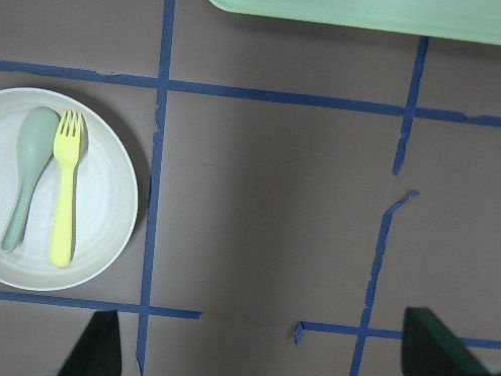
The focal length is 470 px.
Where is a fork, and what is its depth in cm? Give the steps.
Pixel: (68, 136)
Opposite edges: (57, 265), (69, 111)
Span in the image = sqrt((69 - 57)**2 + (265 - 111)**2) = 154 px
Actual span ~ 15.5 cm
Distance = focal length * actual span / span in the image = 470 * 15.5 / 154 = 47.3 cm
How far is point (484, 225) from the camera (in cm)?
48.5
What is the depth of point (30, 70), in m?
0.447
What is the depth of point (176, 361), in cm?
52.4
